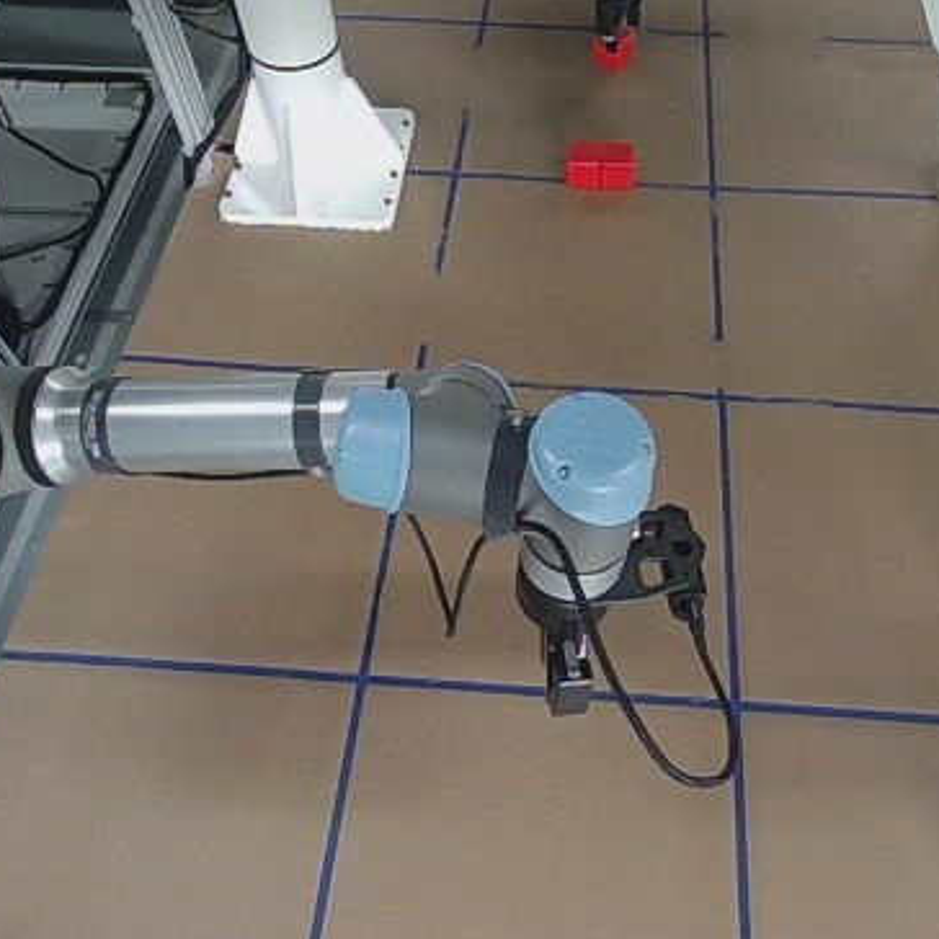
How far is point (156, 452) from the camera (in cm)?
72.0
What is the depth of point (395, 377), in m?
0.716
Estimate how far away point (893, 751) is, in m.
0.980
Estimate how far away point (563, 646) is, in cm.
72.0
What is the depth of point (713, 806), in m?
0.950
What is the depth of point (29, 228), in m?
2.434
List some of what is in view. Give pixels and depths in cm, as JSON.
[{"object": "brown paper mat", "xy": [323, 780], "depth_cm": 96.5}]
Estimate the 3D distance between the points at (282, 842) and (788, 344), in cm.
85.9
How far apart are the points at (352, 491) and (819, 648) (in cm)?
65.3
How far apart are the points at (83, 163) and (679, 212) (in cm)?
186.2
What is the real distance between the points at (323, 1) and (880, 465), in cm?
92.4
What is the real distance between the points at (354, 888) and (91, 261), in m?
1.936
